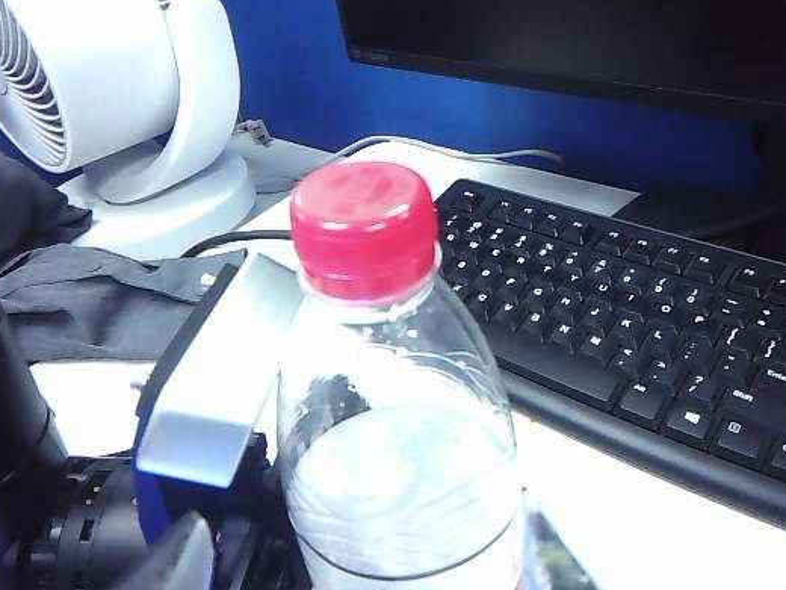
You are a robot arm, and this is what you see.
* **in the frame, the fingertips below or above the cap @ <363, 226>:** below
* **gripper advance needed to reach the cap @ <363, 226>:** 2.9 inches
